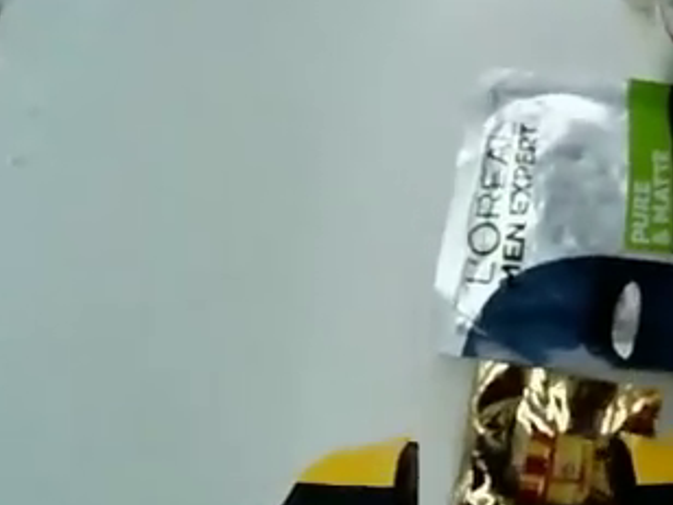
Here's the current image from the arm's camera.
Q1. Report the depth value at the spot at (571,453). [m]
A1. 0.12 m

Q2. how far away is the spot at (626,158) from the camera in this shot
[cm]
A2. 14 cm

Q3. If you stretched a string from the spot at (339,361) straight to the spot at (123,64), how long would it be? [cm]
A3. 27 cm

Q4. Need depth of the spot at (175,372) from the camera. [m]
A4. 0.20 m

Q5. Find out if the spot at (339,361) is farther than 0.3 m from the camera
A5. No

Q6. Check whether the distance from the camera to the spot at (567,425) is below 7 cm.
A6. No

